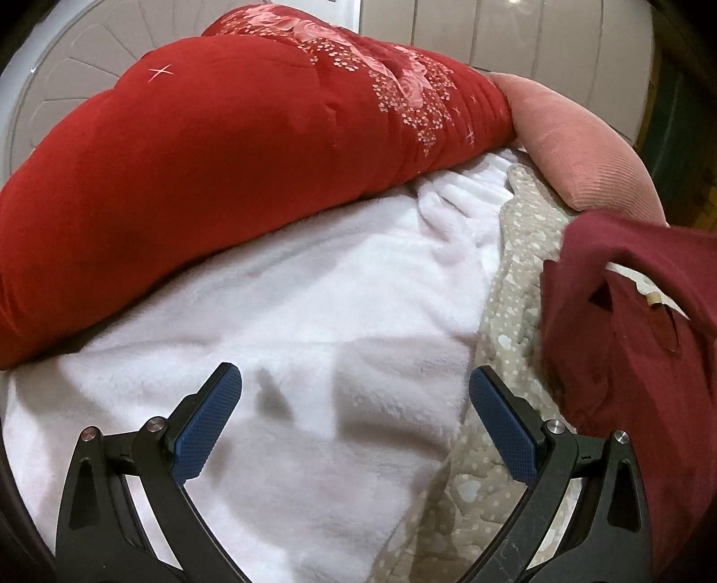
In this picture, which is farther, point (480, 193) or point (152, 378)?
point (480, 193)

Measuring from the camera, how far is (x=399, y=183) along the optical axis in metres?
0.26

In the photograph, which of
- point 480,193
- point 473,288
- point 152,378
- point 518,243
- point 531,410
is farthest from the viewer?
point 480,193

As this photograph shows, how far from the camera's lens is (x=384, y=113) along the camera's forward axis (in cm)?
18.4

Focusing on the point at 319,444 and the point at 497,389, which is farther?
the point at 319,444

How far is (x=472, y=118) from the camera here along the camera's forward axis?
0.31 meters

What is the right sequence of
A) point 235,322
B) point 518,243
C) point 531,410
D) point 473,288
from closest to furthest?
point 531,410, point 235,322, point 473,288, point 518,243

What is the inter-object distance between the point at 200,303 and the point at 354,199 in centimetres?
16.0

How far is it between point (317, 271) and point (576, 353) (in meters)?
0.18

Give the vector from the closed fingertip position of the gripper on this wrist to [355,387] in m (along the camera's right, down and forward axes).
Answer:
(0.001, 0.012, 0.002)

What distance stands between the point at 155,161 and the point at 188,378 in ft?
0.38

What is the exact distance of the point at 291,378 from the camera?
0.13 metres

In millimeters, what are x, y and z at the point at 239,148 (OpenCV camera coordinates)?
(-63, -80, 128)

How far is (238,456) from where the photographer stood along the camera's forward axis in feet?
0.34

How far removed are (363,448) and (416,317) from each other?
3.62 inches

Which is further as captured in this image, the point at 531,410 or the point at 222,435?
the point at 222,435

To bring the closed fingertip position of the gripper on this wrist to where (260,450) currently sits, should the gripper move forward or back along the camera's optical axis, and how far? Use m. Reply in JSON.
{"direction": "back", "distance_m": 0.022}

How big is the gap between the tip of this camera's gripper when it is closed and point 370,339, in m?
0.03

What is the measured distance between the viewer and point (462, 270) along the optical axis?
0.20 metres

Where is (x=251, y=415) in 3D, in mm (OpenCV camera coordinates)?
(-50, 59, 118)

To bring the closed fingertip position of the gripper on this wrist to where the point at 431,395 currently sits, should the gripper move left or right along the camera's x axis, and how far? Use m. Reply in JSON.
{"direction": "right", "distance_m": 0.040}

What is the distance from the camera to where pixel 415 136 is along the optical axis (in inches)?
8.84

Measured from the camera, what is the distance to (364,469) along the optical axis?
0.353ft

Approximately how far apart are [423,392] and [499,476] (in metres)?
0.06

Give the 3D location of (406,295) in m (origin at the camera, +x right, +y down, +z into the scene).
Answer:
(0.036, 0.001, 0.190)

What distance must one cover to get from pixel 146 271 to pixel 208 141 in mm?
85

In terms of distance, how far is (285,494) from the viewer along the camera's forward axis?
98mm
